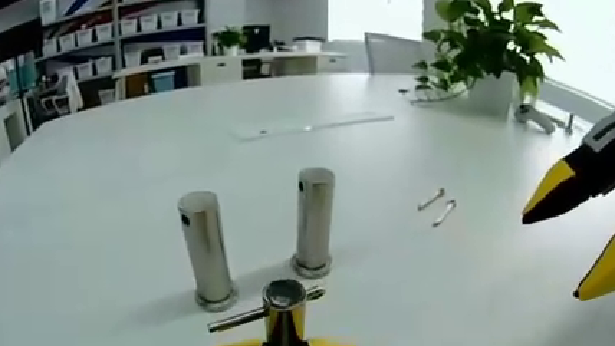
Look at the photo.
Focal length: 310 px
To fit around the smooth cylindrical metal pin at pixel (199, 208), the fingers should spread 2 centimeters.
